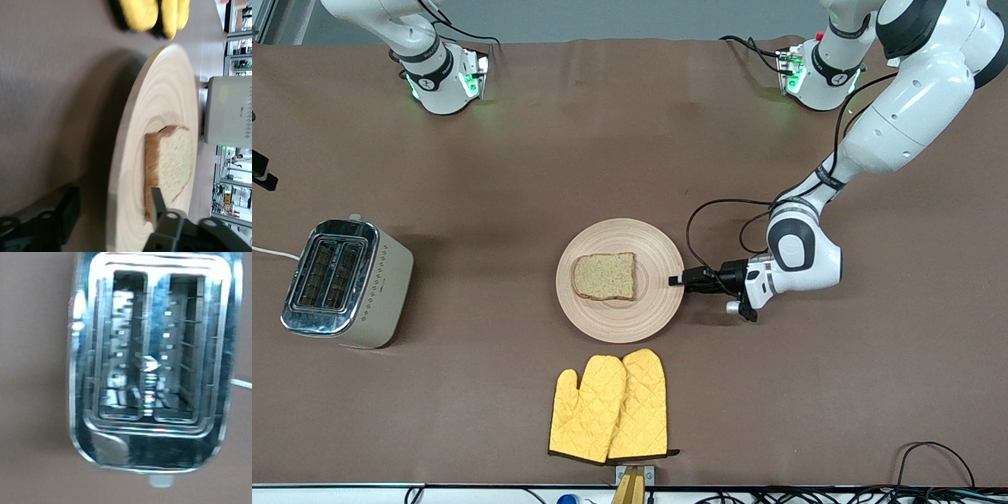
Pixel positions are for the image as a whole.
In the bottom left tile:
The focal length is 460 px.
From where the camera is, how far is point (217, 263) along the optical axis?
1.389ft

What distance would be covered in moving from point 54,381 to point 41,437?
0.079 meters

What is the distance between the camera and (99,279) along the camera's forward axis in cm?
42.0

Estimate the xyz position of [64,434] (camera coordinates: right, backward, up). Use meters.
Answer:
(-0.085, -0.622, -0.076)

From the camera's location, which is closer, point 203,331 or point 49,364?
point 203,331

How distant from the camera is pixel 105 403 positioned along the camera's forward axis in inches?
17.53

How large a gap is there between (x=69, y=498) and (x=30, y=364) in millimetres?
193

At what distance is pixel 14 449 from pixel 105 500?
14.3cm

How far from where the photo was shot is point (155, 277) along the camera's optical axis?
42.3 centimetres

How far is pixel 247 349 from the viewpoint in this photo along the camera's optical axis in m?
0.618

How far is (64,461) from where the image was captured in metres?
0.628

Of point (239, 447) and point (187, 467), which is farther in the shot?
point (239, 447)

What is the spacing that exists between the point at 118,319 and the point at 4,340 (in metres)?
0.208

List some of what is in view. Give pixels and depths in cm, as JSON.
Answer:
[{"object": "toaster", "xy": [155, 369], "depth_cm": 44.5}]

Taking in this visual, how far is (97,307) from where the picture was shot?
42.7 centimetres

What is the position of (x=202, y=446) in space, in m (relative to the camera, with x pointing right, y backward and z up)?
(0.072, -0.453, -0.065)

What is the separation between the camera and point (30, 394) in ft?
2.007

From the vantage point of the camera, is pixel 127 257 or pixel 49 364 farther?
pixel 49 364
